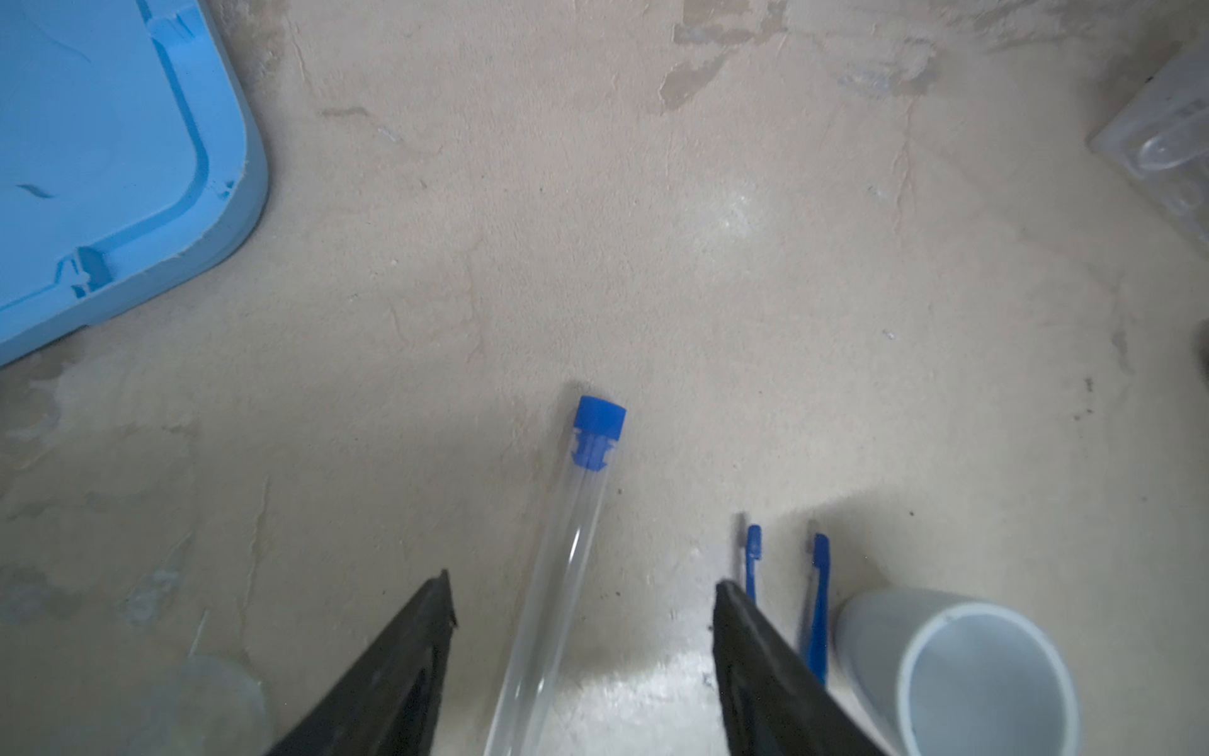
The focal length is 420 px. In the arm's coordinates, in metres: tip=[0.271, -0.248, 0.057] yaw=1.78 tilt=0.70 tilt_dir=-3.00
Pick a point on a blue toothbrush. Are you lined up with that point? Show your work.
Blue toothbrush: pixel (817, 608)
Where the gripper would land if lowered vertically: (569, 567)
Gap right in the image ≈ 0.077 m
Gap up in the image ≈ -0.012 m
Image right, in the arm's axes = (cos(yaw), sin(yaw)) = (cos(1.78), sin(1.78)) = (-0.208, 0.978)
Image up, in the arm's axes = (-sin(yaw), cos(yaw)) = (-0.978, -0.208)
Move = gap right × image right + gap up × image up = 0.077 × (-0.208, 0.978) + (-0.012) × (-0.978, -0.208) = (-0.004, 0.078) m
Goal = tip + move = (0.271, -0.248) + (-0.004, 0.078) = (0.267, -0.170) m
Length of the move = √((-0.004)² + 0.078²) = 0.078 m
Lined up (within 0.02 m)? 0.078 ≥ 0.02, so no
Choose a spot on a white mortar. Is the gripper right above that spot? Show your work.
White mortar: pixel (968, 681)
Where the gripper would land if lowered vertically: (569, 567)
Gap right in the image ≈ 0.111 m
Gap up in the image ≈ -0.027 m
Image right, in the arm's axes = (cos(yaw), sin(yaw)) = (cos(1.78), sin(1.78)) = (-0.208, 0.978)
Image up, in the arm's axes = (-sin(yaw), cos(yaw)) = (-0.978, -0.208)
Move = gap right × image right + gap up × image up = 0.111 × (-0.208, 0.978) + (-0.027) × (-0.978, -0.208) = (0.003, 0.114) m
Goal = tip + move = (0.271, -0.248) + (0.003, 0.114) = (0.274, -0.134) m
Length of the move = √(0.003² + 0.114²) = 0.114 m
Lined up (within 0.02 m)? 0.114 ≥ 0.02, so no
